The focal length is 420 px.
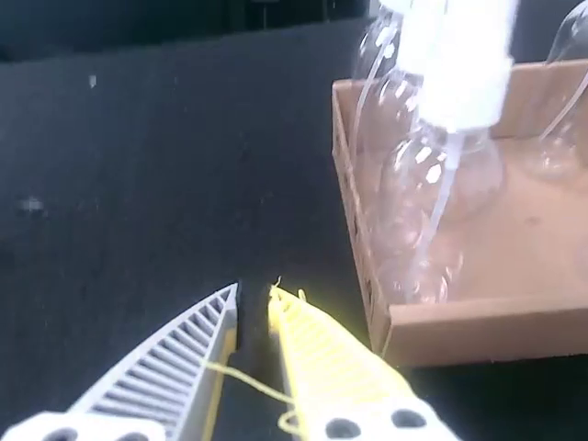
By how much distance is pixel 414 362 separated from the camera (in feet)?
0.60

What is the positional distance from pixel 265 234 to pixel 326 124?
4.25 inches

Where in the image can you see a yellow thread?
[243, 378]

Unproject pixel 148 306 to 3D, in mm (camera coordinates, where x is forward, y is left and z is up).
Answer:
(224, 72, -48)

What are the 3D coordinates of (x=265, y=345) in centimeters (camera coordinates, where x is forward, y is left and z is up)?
(20.1, 0.8, -6.2)

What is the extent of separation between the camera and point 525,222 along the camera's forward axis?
0.23 meters

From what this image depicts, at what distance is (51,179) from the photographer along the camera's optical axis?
11.93 inches

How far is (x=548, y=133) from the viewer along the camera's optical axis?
267mm

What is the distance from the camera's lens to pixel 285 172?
0.28m

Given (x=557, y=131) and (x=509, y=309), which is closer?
(x=509, y=309)

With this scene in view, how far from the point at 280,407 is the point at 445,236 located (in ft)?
0.41

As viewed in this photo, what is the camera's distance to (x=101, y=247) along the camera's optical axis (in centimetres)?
25.5

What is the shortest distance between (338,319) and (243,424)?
0.212 ft

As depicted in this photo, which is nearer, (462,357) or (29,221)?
(462,357)

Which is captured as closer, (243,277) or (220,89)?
(243,277)

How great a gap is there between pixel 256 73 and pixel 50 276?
8.94 inches

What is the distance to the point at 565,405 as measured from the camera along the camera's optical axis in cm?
17.1

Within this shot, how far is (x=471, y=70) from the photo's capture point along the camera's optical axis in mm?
115
